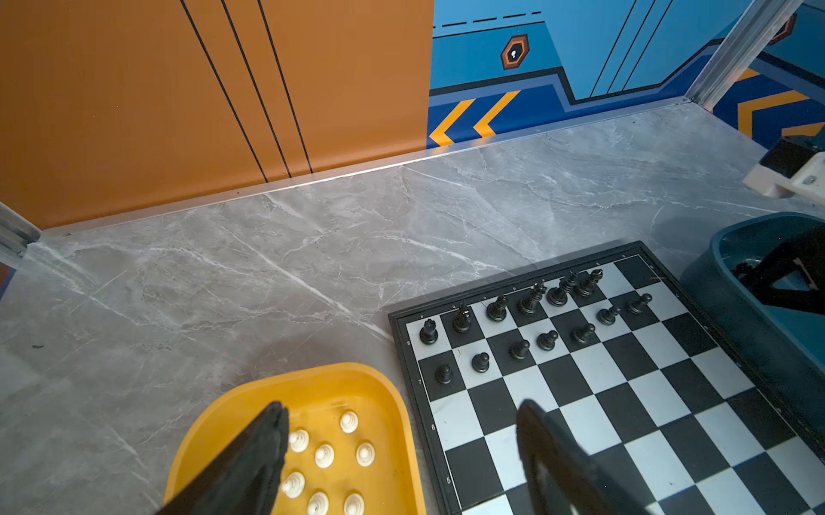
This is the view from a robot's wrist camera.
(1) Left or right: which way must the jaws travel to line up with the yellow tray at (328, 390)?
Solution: Left
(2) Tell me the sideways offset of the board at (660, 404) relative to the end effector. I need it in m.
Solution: Right 0.227 metres
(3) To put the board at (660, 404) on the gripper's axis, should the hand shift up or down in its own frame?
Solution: Down
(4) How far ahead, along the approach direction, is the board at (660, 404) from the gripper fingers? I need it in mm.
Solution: Roughly 105 millimetres
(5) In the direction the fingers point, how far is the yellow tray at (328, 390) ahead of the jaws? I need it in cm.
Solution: Roughly 11.3 centimetres
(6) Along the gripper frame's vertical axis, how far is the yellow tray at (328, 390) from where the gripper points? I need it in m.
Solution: Down 0.124 metres
